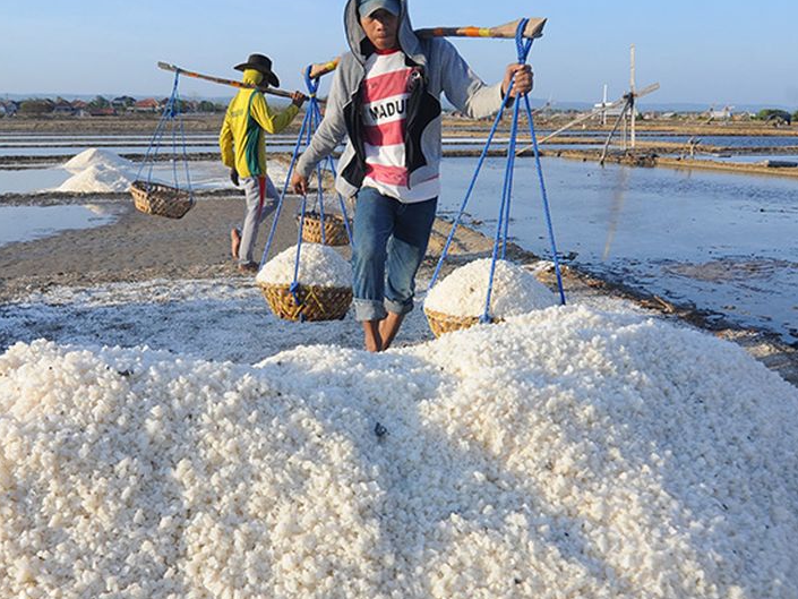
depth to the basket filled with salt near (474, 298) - 380.2 cm
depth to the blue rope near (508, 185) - 366.4 cm
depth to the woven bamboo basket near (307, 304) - 424.4 cm
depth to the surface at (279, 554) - 207.3 cm
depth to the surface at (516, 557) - 206.9 cm
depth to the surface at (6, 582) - 201.3 cm
